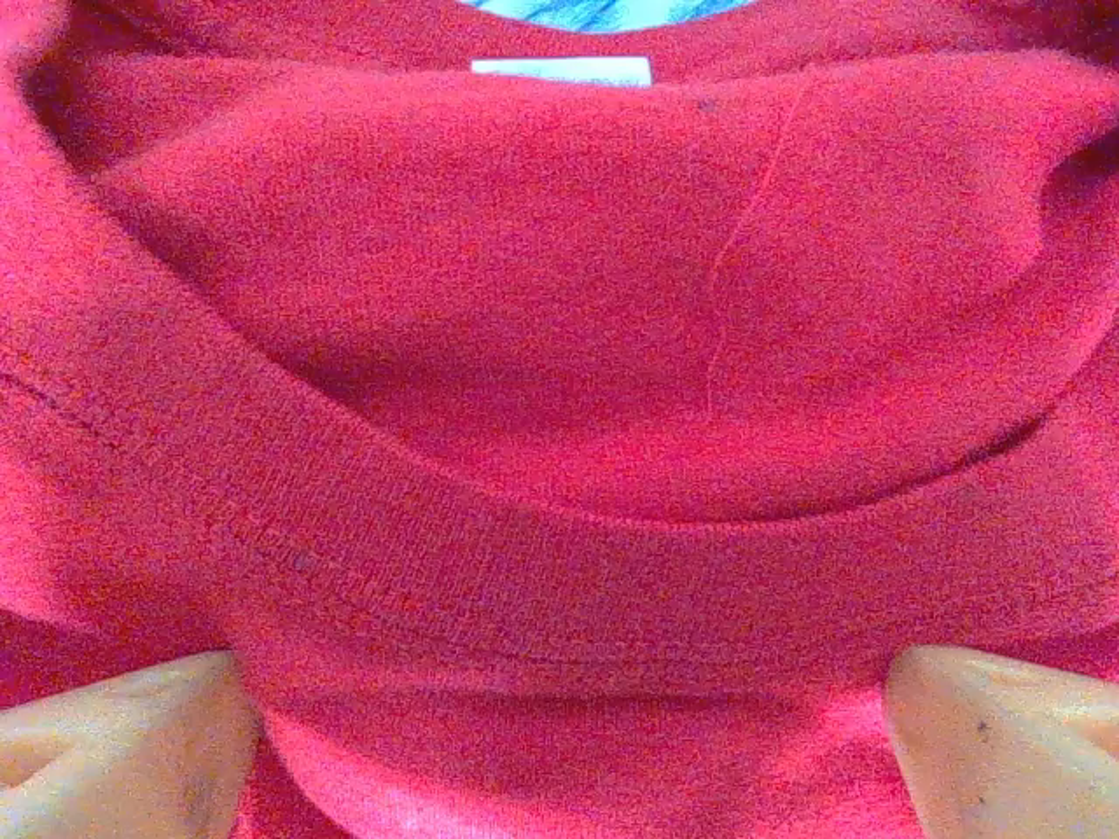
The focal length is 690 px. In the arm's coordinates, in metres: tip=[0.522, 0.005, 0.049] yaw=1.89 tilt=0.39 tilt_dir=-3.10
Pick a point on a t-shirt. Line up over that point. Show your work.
T-shirt: at (565, 423)
Spot straight below the gripper: (573, 678)
Gap right in the picture ~ 0.001 m
Gap up in the picture ~ 0.033 m
Picture right, in the arm's axes = (cos(yaw), sin(yaw)) = (cos(1.89), sin(1.89)) = (-0.314, 0.949)
Picture up, in the arm's axes = (-sin(yaw), cos(yaw)) = (-0.949, -0.314)
Move = gap right * picture right + gap up * picture up = 0.001 * (-0.314, 0.949) + 0.033 * (-0.949, -0.314) = (-0.032, -0.009) m
Target = tip + move = (0.522, 0.005) + (-0.032, -0.009) = (0.490, -0.004) m
Distance to move = sqrt((-0.032)**2 + (-0.009)**2) = 0.033 m
Lined up before the move (within 0.02 m)? 0.033 >= 0.02, so no
